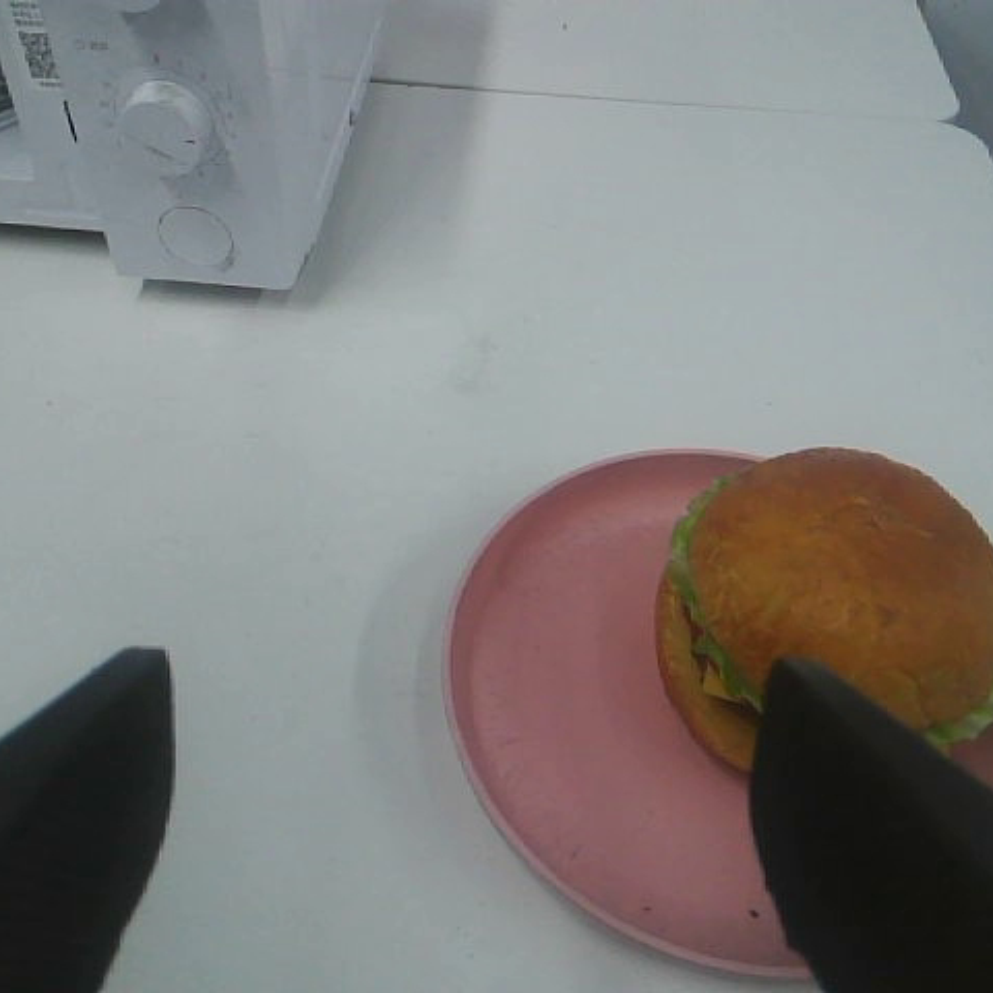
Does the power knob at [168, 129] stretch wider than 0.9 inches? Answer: Yes.
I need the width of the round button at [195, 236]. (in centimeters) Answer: 3.6 centimeters, roughly.
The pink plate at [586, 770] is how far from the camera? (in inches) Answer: About 14.7 inches from the camera.
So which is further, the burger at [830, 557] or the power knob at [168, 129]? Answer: That would be the power knob.
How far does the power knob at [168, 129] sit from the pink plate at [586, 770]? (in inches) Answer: Close to 12.2 inches.
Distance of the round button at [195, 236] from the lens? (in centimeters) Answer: Somewhere near 49.8 centimeters.
